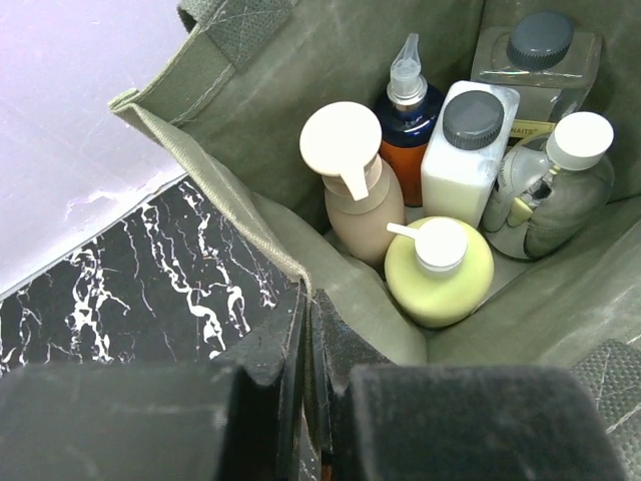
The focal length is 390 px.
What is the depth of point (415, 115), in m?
0.283
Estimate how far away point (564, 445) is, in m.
0.029
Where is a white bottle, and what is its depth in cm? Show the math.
Position in the image: (464, 154)
Endpoints: (431, 140), (498, 162)
Span in pixels = √((498 - 431)² + (162 - 140)²) = 71 px
Actual span ≈ 4.4 cm
Depth = focal length × actual span / span in pixels = 390 × 4.4 / 71 = 24.2 cm
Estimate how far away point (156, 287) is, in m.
0.473
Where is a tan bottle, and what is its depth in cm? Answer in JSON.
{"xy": [342, 135], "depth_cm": 22.6}
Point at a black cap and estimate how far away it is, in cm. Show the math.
Position in the image: (473, 115)
Endpoints: (443, 120), (503, 120)
Span in pixels = 503 - 443 = 60 px
Actual span ≈ 3.4 cm
Depth = focal length × actual span / span in pixels = 390 × 3.4 / 60 = 22.1 cm
